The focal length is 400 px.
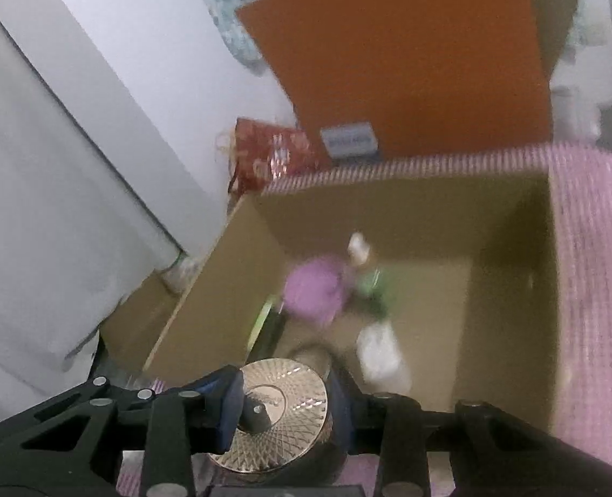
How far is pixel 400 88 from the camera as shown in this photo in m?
0.547

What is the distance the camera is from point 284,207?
1.363ft

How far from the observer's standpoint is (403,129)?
1.984ft

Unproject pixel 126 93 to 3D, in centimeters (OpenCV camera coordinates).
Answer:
(-46.1, -41.4, 91.8)

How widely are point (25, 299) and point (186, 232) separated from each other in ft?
1.912

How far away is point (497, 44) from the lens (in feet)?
1.397

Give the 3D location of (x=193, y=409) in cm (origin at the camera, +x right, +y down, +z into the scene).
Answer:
(-2.8, 4.0, 9.1)

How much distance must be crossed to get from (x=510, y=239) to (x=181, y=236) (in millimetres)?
1195

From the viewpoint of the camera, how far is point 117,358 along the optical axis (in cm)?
110.9

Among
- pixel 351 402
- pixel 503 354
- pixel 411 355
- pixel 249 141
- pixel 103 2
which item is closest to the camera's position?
pixel 351 402

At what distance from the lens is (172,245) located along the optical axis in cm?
142.3

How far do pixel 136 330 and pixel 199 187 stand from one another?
490 millimetres

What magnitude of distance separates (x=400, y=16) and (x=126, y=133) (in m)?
0.855

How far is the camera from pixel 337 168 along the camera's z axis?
2.398 ft

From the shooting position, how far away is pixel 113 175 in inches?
47.44

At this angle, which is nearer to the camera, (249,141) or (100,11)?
(100,11)

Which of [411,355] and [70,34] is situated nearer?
[411,355]

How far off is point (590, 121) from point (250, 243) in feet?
4.116

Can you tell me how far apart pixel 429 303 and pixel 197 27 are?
3.927ft

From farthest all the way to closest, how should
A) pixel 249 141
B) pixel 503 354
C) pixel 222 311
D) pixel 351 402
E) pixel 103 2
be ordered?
pixel 249 141, pixel 103 2, pixel 222 311, pixel 503 354, pixel 351 402

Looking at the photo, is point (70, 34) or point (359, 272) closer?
point (359, 272)

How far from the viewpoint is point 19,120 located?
915mm

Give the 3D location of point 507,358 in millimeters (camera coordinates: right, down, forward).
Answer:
(169, 88, 296)
